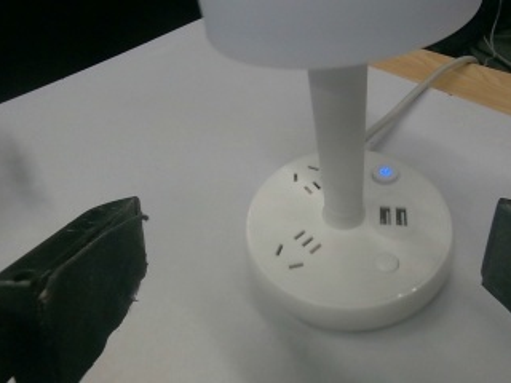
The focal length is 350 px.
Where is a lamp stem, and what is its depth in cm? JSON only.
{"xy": [340, 83], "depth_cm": 13.0}
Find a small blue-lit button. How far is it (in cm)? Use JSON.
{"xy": [384, 174], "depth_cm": 21.5}
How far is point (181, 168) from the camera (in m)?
0.295
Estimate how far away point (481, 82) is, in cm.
34.9
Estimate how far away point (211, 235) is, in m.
0.241
